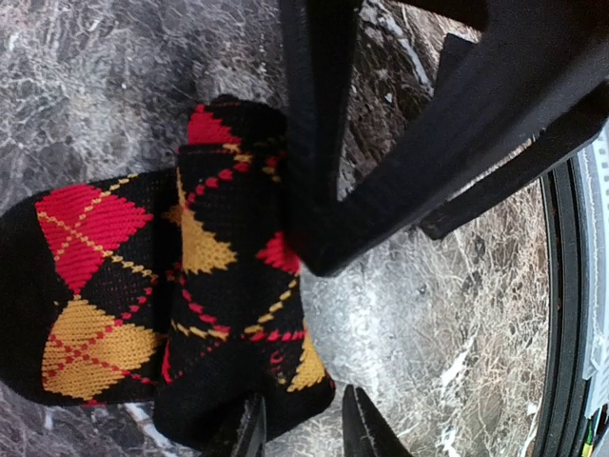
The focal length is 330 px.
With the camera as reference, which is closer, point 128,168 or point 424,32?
point 128,168

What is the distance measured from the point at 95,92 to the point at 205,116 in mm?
60

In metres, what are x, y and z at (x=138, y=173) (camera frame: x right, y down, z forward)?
(-0.053, -0.019, 0.100)

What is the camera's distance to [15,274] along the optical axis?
0.081 meters

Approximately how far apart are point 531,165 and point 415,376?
0.316 feet

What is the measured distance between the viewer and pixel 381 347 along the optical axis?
4.76 inches

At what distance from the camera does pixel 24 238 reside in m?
0.082

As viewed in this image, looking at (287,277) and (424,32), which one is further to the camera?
(424,32)

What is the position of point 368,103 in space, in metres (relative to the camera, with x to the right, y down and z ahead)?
(0.029, -0.051, 0.123)

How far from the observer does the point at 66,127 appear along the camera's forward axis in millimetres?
93

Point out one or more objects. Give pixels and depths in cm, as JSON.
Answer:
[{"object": "black argyle sock", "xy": [228, 286], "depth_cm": 7.2}]

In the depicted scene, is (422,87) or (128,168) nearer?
(128,168)

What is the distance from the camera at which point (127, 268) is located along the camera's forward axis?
8.6 centimetres

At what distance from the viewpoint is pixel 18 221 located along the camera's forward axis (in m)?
0.082

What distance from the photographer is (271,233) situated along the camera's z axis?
0.243ft

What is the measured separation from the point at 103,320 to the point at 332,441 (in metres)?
0.099

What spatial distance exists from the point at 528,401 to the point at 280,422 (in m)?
0.168

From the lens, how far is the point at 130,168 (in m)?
0.100
